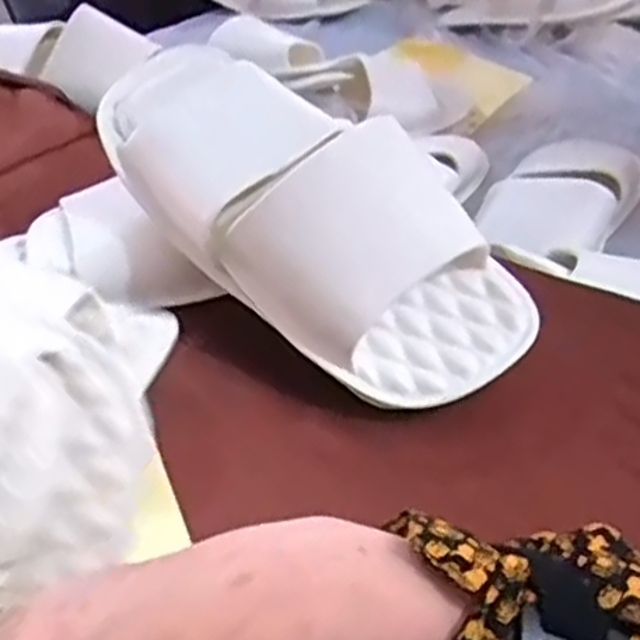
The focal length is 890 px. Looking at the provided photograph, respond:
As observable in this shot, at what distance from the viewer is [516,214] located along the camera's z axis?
0.727 metres

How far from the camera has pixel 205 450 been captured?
43.4 centimetres

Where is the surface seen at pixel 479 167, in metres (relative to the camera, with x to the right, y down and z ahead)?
(0.156, -0.149, 0.883)

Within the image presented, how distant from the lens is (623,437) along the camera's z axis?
426 mm

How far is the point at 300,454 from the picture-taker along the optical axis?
0.423m

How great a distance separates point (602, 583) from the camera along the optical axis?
27.6 cm

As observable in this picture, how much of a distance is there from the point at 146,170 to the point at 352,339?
0.170m

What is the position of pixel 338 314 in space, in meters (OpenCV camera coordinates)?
(0.009, -0.003, 0.451)

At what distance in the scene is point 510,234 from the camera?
28.63 inches

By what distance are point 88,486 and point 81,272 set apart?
0.695 feet

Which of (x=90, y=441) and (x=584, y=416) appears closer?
(x=90, y=441)

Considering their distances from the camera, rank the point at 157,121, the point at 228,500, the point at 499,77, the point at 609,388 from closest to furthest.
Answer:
the point at 228,500 < the point at 609,388 < the point at 157,121 < the point at 499,77

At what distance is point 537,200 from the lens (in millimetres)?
725

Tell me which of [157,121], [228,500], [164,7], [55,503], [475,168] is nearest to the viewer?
[55,503]

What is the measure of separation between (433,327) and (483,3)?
3.363 feet

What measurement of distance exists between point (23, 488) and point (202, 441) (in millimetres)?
121

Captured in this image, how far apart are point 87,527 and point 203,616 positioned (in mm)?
120

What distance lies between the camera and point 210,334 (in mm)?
505

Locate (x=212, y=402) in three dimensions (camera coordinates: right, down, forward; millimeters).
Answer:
(-56, 43, 466)

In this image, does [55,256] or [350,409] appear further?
[55,256]

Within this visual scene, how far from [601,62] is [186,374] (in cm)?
84.4

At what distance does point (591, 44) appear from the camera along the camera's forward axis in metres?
1.153

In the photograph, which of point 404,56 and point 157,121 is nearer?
point 157,121
